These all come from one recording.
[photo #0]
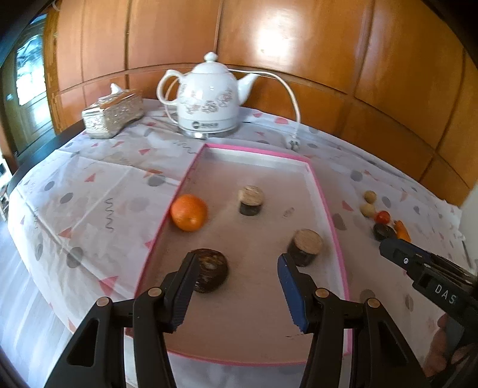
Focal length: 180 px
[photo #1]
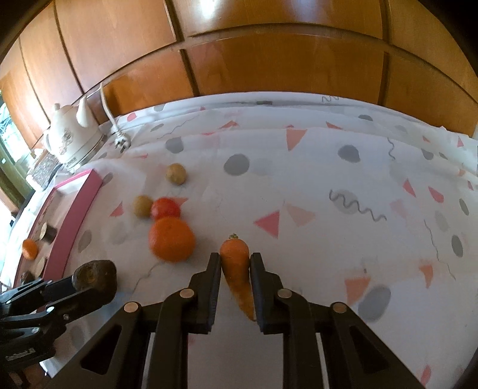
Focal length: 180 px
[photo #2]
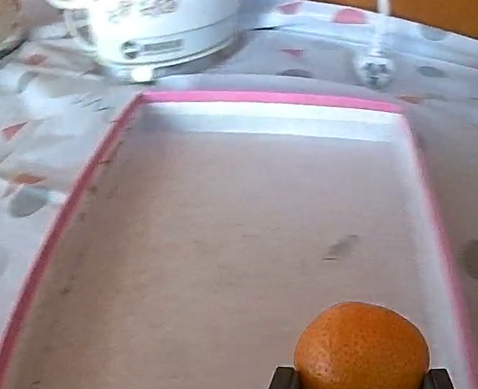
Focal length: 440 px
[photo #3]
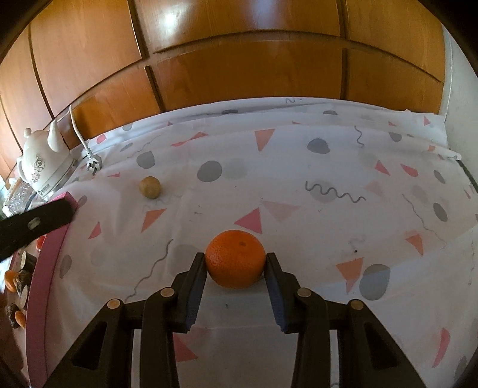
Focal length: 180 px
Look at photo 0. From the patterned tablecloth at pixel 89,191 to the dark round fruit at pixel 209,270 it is 10.2 inches.
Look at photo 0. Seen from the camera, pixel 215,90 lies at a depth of 12.4 inches.
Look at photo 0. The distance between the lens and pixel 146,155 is 12.5 inches.
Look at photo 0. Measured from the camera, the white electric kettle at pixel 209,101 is 12.8 inches away.
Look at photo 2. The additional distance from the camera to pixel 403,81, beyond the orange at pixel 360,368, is 11.0 inches.
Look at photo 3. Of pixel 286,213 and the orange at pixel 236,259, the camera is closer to the orange at pixel 236,259.
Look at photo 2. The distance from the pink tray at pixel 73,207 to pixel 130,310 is 2.5 inches.
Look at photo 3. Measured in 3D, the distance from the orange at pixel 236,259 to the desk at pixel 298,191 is 4.2 inches.
